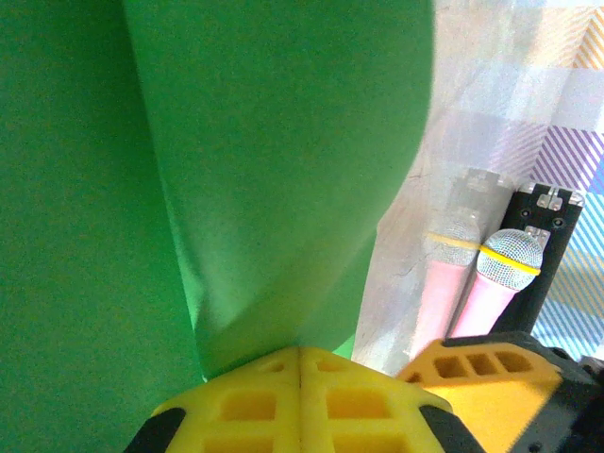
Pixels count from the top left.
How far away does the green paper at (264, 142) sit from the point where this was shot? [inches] 2.4 inches
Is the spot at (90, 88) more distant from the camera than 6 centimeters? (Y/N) N
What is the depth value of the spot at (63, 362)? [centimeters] 5.3 centimeters
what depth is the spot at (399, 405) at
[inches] 2.5 inches
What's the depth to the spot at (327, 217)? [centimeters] 8.0 centimeters
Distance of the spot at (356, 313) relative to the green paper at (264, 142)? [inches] 3.0 inches
